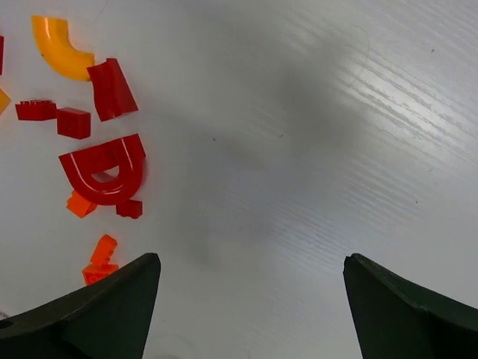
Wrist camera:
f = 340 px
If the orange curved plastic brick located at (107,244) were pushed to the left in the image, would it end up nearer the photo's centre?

no

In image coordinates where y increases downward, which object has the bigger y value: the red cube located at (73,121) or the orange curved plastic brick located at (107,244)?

the orange curved plastic brick

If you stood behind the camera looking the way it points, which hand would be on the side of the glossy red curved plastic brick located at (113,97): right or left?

left

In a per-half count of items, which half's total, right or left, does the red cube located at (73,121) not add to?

right

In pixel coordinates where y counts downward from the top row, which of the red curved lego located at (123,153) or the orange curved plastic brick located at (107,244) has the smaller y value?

the red curved lego

